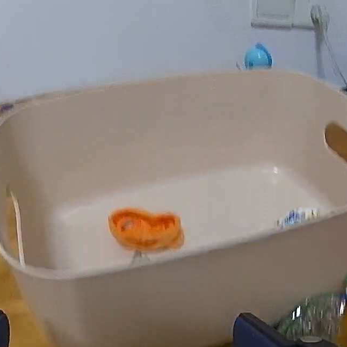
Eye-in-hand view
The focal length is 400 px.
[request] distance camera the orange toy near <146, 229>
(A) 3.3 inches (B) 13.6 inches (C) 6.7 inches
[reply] (B) 13.6 inches
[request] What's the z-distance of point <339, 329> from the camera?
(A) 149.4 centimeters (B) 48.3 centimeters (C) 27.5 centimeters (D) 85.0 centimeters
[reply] (C) 27.5 centimeters
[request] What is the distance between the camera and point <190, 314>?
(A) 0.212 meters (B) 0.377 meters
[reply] (A) 0.212 meters
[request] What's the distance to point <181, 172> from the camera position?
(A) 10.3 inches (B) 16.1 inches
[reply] (B) 16.1 inches
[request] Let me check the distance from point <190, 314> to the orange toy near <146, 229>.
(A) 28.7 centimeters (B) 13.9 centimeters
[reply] (B) 13.9 centimeters
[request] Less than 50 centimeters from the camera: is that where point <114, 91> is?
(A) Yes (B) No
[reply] (A) Yes
